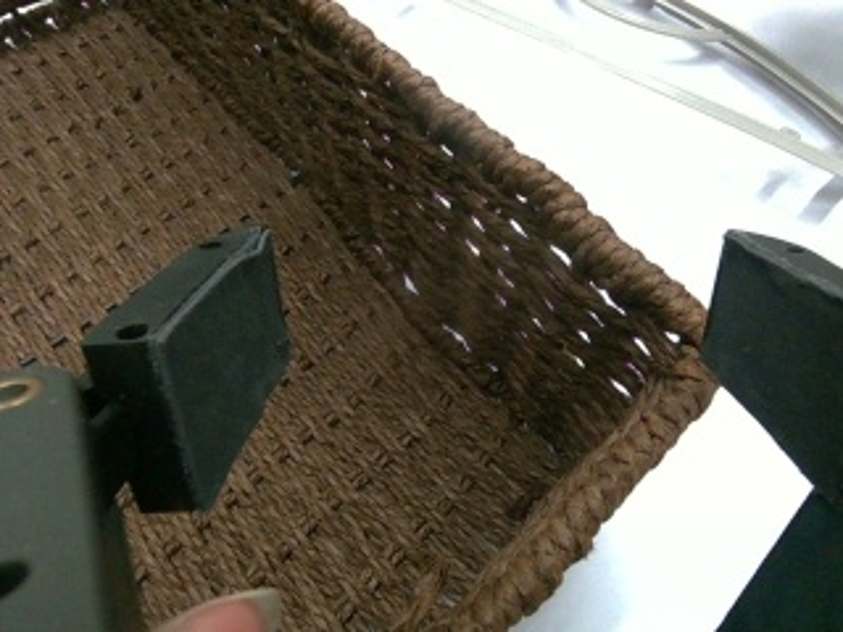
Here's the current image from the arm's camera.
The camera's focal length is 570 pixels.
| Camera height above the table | 218 mm |
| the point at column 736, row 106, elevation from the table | 0 mm |
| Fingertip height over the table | 126 mm |
